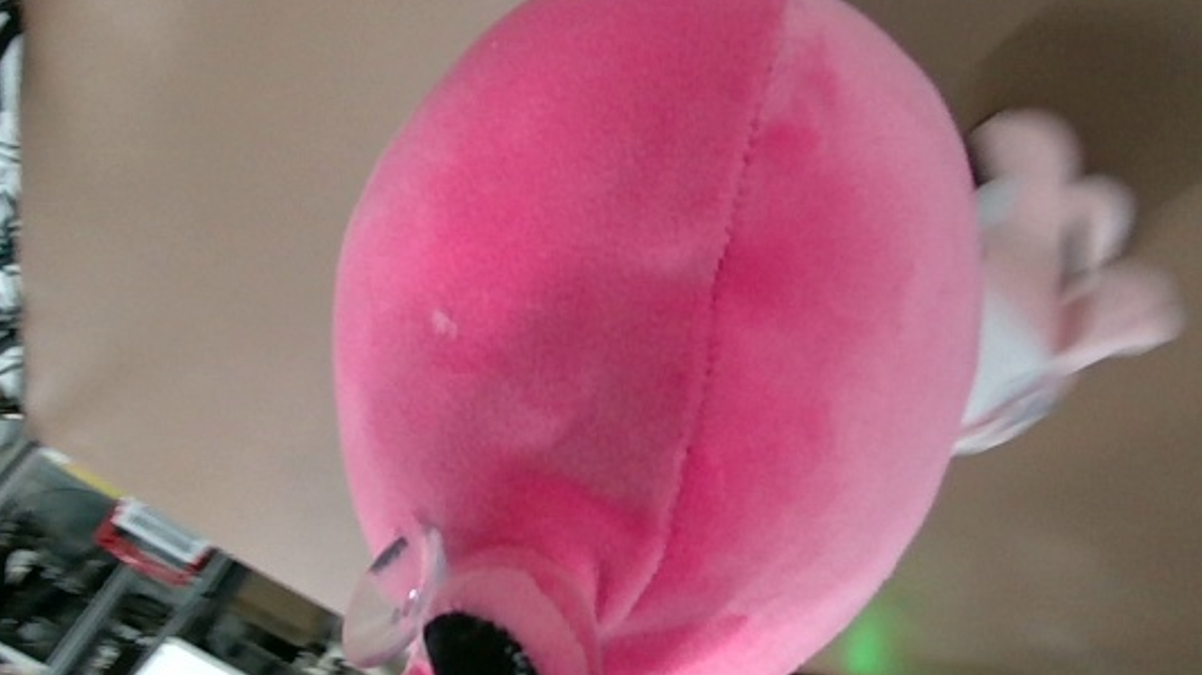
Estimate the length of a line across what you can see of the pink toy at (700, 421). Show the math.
Physical size ~ 12.2 cm
Edge pixels: (348, 458), (966, 394)
Size in the image = sqrt((966 - 348)**2 + (458 - 394)**2) = 621 px
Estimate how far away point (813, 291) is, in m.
0.15
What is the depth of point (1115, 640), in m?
0.73
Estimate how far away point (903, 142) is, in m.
0.16
